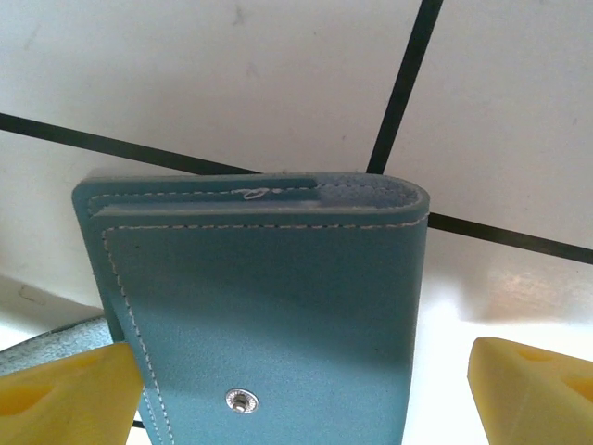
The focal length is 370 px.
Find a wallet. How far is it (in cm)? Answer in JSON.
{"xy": [260, 294], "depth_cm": 7.7}
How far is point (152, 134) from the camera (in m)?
0.08
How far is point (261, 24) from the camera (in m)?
0.07
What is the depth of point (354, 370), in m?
0.08
